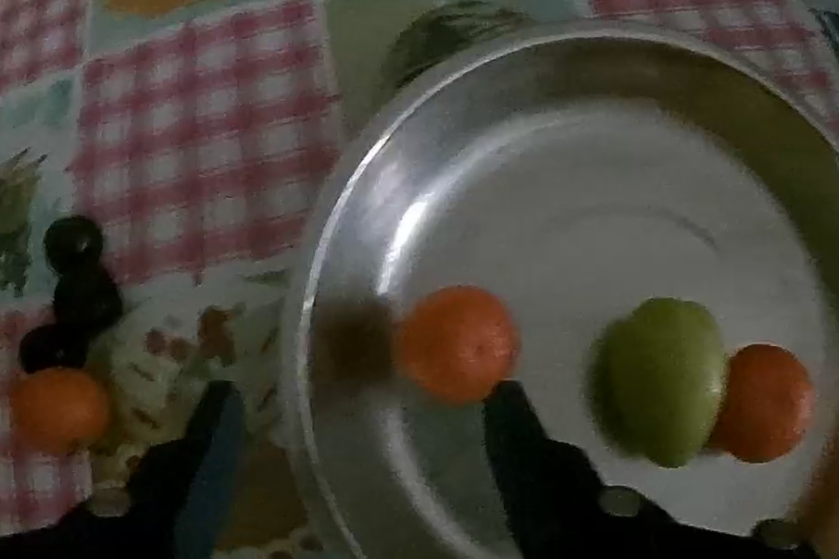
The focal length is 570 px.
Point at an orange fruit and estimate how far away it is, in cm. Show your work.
Position in the image: (457, 341)
Edges: (420, 386), (499, 298)
Apparent size = √((499 − 420)² + (386 − 298)²) = 118 px
Real size ≈ 3.6 cm
Depth = focal length × real size ÷ apparent size = 570 × 3.6 ÷ 118 = 17.4 cm
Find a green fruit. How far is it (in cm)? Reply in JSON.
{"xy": [663, 363], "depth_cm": 15.0}
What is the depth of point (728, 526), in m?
0.16
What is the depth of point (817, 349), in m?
0.17
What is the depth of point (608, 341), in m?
0.19
